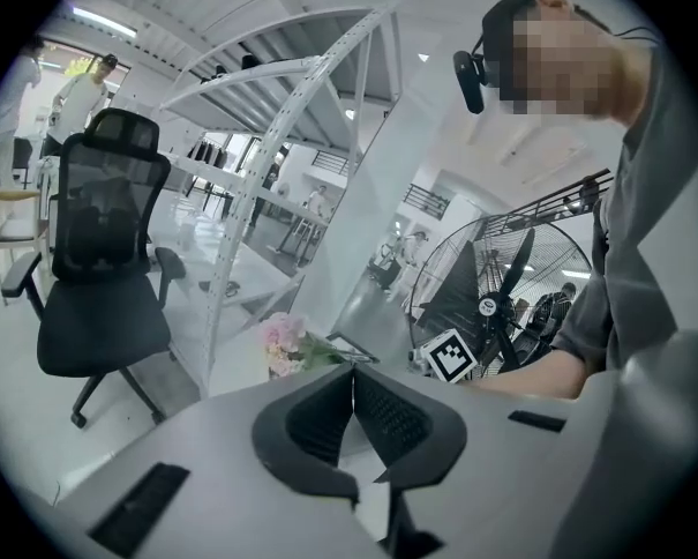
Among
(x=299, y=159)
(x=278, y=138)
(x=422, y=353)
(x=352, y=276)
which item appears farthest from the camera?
(x=299, y=159)

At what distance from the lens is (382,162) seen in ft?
2.312

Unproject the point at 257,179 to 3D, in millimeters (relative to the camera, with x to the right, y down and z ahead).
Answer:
(-233, -253, 377)

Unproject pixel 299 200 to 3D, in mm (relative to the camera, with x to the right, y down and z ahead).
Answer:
(-1635, -2597, 5307)

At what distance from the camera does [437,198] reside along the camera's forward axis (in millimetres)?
4474

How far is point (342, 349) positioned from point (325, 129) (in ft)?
3.289

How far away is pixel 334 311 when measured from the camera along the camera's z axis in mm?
876

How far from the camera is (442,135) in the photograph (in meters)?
3.952

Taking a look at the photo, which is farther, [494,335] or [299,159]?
[299,159]

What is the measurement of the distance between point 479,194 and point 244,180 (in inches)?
236.61

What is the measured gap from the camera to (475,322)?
59.5 cm

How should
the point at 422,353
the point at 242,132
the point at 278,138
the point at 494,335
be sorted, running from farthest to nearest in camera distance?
the point at 242,132 > the point at 494,335 > the point at 278,138 > the point at 422,353

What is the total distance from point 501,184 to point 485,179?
52.6cm

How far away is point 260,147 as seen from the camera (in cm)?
35.7

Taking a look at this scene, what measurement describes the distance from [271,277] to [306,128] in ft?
2.853

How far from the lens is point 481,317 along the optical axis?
1.831 feet

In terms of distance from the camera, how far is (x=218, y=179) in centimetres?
40.2

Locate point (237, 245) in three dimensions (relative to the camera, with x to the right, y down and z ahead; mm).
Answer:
(-313, -94, 435)

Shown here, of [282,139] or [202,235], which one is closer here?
[282,139]

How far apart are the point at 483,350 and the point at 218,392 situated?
865 mm

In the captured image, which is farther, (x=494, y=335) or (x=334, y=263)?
(x=334, y=263)

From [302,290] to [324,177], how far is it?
17.847 feet

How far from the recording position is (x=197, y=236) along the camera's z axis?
0.874 metres
